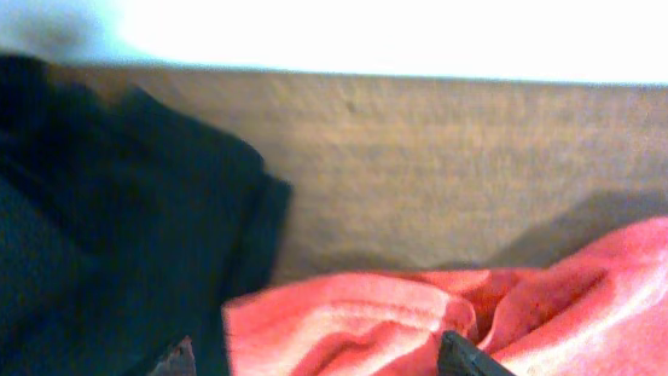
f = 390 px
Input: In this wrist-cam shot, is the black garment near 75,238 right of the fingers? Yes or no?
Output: No.
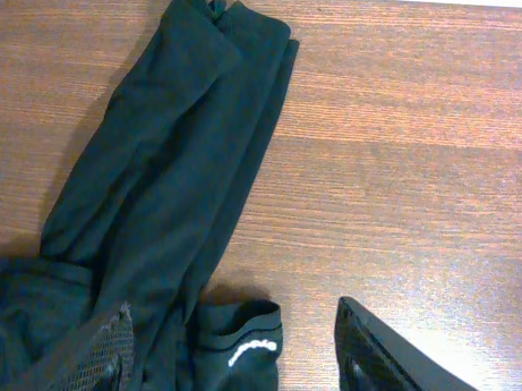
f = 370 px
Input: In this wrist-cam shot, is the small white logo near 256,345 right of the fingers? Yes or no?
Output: Yes.
